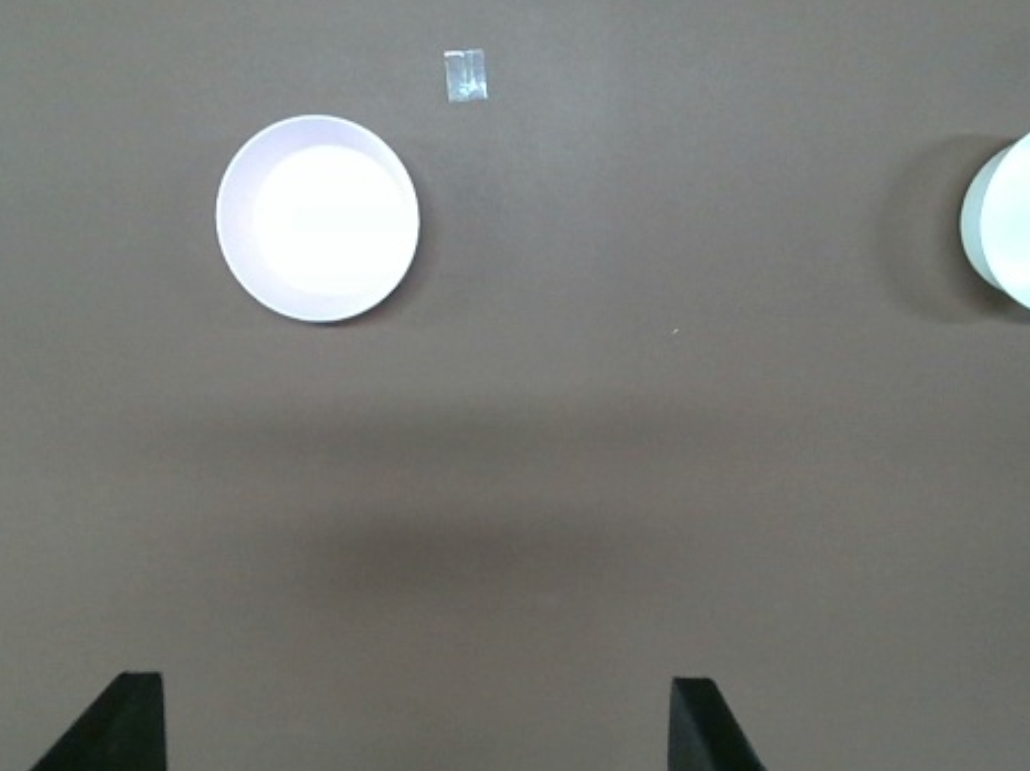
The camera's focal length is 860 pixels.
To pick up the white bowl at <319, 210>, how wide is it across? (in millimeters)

122

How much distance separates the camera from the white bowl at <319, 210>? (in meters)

0.538

